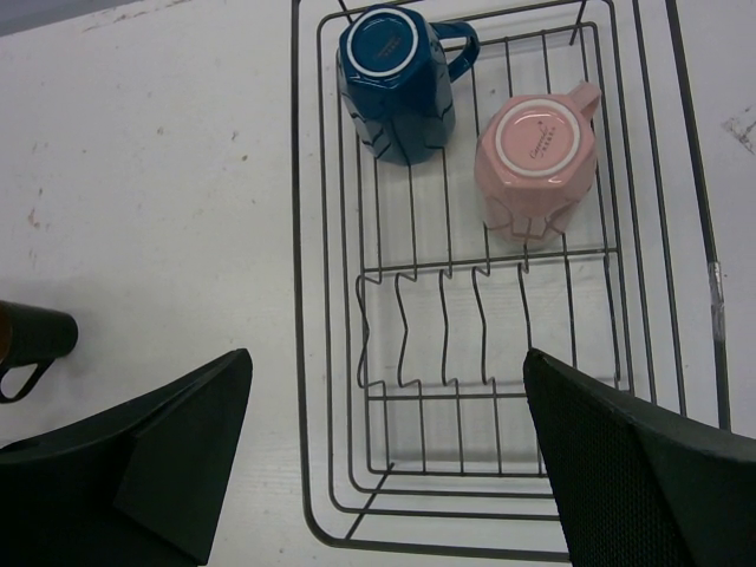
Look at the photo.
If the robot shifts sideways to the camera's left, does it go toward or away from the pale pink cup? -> Away from.
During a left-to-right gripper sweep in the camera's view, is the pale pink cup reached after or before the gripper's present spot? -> After.
